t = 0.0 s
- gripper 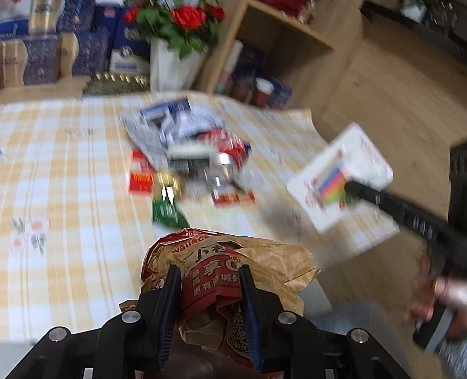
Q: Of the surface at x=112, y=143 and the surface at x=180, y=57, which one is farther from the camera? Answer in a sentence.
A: Of the surface at x=180, y=57 and the surface at x=112, y=143, the more remote from the camera is the surface at x=180, y=57.
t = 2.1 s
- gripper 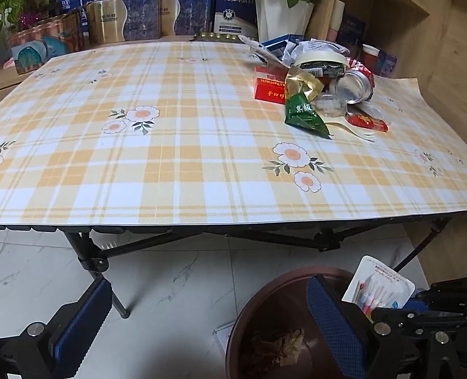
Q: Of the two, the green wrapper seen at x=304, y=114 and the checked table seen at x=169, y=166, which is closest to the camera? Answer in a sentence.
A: Between the green wrapper seen at x=304, y=114 and the checked table seen at x=169, y=166, the one closer to the camera is the checked table.
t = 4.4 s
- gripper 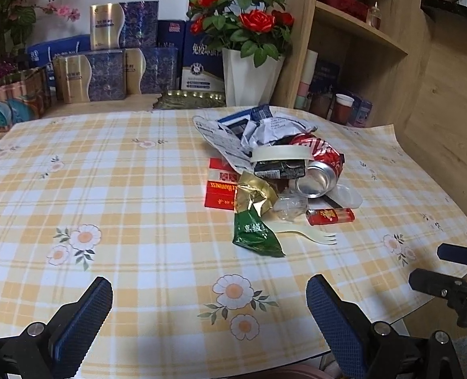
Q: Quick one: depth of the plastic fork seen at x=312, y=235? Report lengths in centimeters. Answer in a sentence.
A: The distance between the camera and the plastic fork seen at x=312, y=235 comes out to 30.2cm.
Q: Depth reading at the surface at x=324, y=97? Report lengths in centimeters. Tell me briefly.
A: The depth of the surface at x=324, y=97 is 75.7cm.
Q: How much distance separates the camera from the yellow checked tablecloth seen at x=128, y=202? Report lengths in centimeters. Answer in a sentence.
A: The camera depth at the yellow checked tablecloth seen at x=128, y=202 is 29.4cm.
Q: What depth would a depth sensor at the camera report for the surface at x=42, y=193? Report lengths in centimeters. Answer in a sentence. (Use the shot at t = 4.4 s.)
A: As far as I can tell, the surface at x=42, y=193 is 27.4cm from the camera.
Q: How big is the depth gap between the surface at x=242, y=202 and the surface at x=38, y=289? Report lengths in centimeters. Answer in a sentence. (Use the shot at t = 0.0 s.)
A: The front-to-back separation from the surface at x=38, y=289 back to the surface at x=242, y=202 is 24.5cm.
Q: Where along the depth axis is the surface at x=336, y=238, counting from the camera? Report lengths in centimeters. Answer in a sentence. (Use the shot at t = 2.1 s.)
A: The photo places the surface at x=336, y=238 at a depth of 40.6cm.
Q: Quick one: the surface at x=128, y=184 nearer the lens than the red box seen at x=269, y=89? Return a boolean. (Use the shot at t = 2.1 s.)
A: True
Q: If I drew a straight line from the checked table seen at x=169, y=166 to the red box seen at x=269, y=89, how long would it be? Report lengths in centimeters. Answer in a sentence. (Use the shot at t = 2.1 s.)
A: A straight line from the checked table seen at x=169, y=166 to the red box seen at x=269, y=89 would be 18.9cm long.
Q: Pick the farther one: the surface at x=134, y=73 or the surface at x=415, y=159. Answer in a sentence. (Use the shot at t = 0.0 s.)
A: As for the surface at x=134, y=73 and the surface at x=415, y=159, the farther away is the surface at x=134, y=73.
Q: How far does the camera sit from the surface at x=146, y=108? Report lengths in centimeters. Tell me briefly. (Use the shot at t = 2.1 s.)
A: The depth of the surface at x=146, y=108 is 27.4cm.
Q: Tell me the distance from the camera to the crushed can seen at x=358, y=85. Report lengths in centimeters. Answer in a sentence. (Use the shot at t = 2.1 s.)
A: The distance between the lens and the crushed can seen at x=358, y=85 is 30.7cm.
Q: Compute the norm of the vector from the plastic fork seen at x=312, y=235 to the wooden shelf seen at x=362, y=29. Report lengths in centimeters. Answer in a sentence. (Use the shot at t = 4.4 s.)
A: Measured in 3D, the distance from the plastic fork seen at x=312, y=235 to the wooden shelf seen at x=362, y=29 is 68.4cm.
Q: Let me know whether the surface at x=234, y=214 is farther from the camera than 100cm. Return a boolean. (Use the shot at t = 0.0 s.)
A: False
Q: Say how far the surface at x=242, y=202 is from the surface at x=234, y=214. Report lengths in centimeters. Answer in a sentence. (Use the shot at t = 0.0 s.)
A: In the real scene, the surface at x=242, y=202 and the surface at x=234, y=214 are separated by 3.6cm, point to point.
